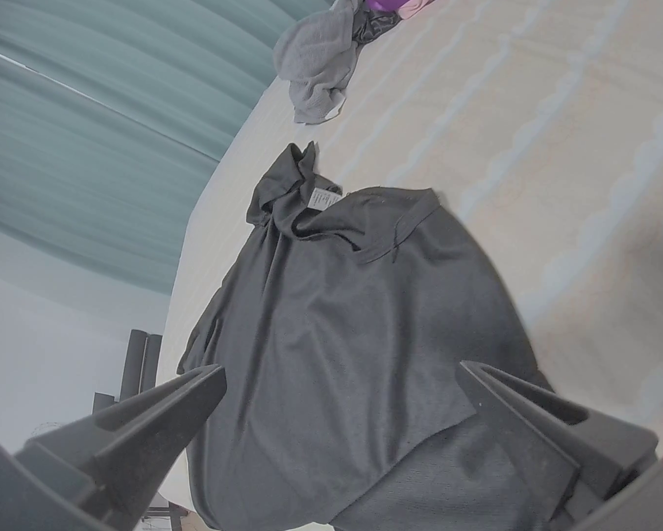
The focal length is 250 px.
What's the camera's distance to pixel column 499, row 196?
1) 140 millimeters 2) 77 millimeters
Answer: 1
Say whether pixel column 235, row 284 is located less than 200 millimeters from the camera that shot this.
1) Yes 2) No
Answer: 2
Which one is more distant from the lens: pixel column 392, row 169 or pixel column 137, row 135?
1) pixel column 137, row 135 2) pixel column 392, row 169
Answer: 1
